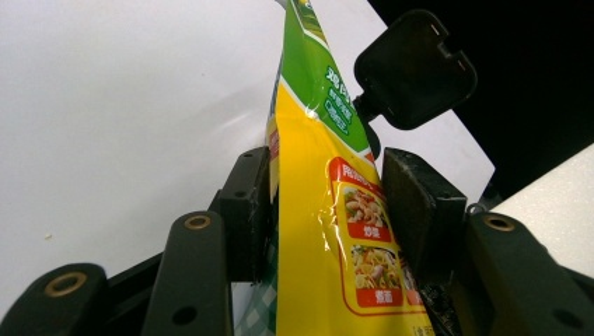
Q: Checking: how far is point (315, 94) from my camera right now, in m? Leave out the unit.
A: 0.102
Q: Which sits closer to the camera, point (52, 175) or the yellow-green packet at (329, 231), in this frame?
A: yellow-green packet at (329, 231)
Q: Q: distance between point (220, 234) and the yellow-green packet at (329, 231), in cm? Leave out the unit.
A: 2.8
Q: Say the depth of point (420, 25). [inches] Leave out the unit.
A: 8.1
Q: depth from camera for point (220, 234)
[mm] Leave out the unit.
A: 69
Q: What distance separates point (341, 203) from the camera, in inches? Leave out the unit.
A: 3.3
